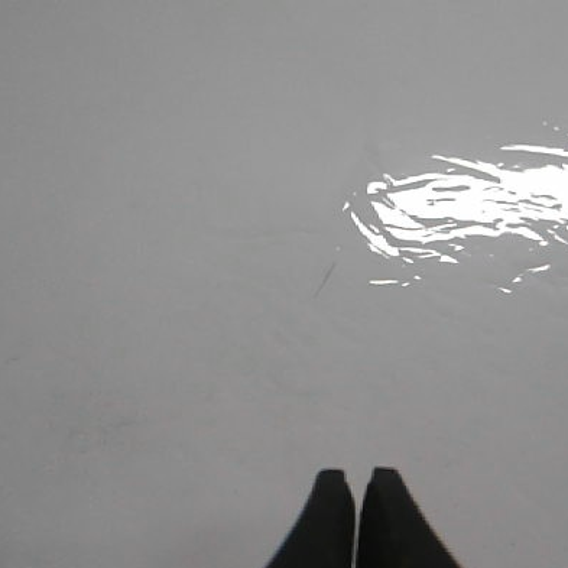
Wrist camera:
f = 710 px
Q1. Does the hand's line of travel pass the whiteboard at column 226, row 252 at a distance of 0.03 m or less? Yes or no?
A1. No.

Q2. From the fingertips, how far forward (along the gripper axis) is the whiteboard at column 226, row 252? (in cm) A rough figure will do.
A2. About 20 cm.

